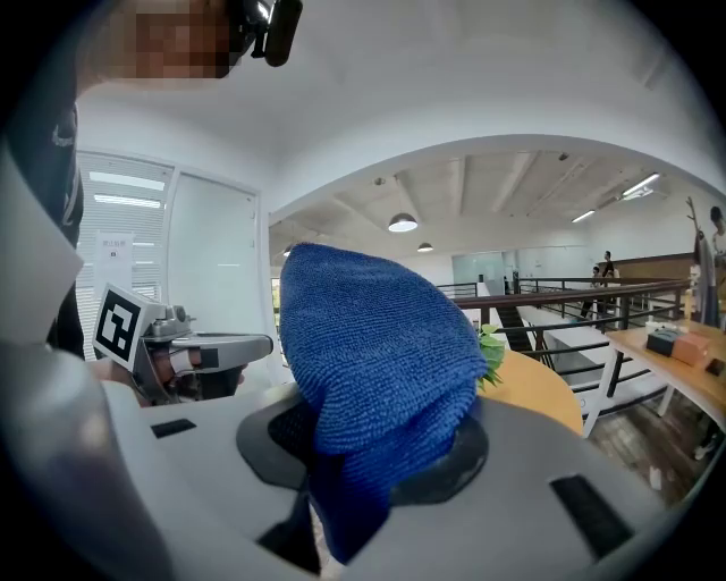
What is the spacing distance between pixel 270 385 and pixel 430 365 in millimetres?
2100

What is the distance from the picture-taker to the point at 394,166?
3.999ft

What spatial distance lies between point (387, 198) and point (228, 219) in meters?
3.50

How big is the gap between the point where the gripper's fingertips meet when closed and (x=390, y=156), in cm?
153.5

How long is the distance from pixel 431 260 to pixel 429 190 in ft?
7.58

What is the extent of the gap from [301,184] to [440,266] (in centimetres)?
487.2

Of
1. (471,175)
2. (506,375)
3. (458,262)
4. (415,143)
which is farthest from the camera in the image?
(458,262)

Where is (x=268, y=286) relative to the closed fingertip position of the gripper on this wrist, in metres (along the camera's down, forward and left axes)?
(-0.098, 1.587, 1.033)

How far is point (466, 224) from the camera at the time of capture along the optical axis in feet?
15.43

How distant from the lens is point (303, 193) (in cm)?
154.8

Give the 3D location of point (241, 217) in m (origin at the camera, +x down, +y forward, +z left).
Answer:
(-0.747, 1.437, 1.261)

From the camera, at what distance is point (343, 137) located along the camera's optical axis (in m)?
1.35

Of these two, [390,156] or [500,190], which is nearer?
[390,156]

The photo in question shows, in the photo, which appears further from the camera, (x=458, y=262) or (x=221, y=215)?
(x=458, y=262)

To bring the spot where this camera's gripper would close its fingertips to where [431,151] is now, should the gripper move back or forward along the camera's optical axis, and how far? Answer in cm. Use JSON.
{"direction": "forward", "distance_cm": 92.9}

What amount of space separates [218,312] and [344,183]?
5.313 feet

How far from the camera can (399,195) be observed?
371.1cm

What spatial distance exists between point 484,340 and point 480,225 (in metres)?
5.72

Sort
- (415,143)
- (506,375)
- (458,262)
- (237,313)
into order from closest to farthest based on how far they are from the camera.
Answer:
(506,375), (415,143), (237,313), (458,262)

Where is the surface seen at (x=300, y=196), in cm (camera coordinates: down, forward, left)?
(-96.4, 156.6, 66.8)

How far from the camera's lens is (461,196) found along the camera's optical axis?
12.344 feet

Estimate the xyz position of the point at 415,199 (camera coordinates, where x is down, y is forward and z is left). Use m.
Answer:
(-2.430, 4.123, -1.341)

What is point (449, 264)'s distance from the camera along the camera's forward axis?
16.952 feet

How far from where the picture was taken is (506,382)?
1.523 feet

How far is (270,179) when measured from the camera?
67.31 inches

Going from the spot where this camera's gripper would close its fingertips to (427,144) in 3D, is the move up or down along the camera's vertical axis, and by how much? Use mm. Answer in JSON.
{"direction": "up", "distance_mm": 1144}

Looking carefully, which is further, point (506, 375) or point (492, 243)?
point (492, 243)
